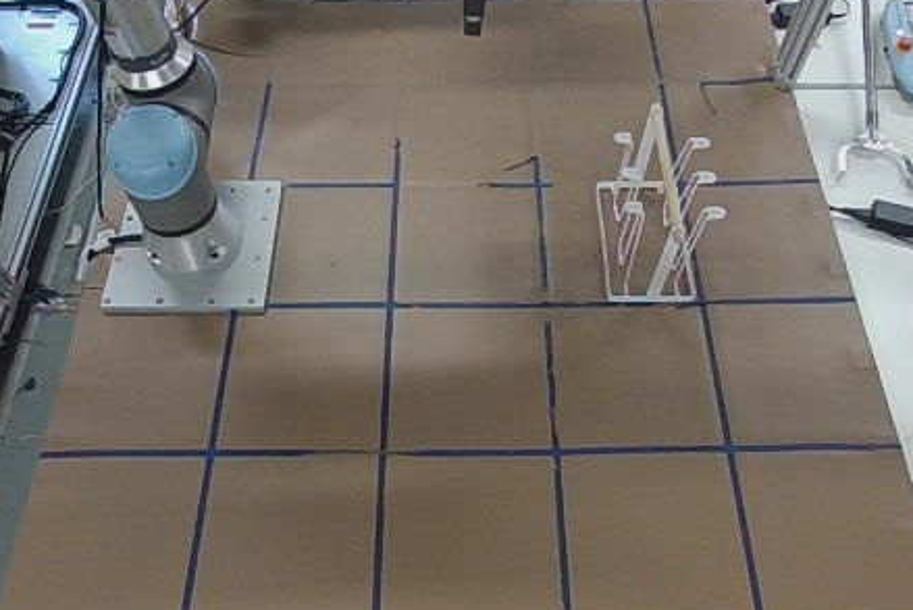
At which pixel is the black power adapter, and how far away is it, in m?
(893, 213), 1.325 m
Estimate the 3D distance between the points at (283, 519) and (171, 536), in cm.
14.6
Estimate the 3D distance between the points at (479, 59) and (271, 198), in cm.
49.4
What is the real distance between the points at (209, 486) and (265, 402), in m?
0.137
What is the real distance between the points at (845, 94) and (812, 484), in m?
0.866
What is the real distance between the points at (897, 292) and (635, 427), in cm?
55.5
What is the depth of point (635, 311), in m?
1.170
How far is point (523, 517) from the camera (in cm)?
101.5
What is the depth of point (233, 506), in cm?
102.7
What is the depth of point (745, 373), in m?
1.114
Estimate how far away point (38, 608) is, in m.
0.962
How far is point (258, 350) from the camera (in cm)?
114.2
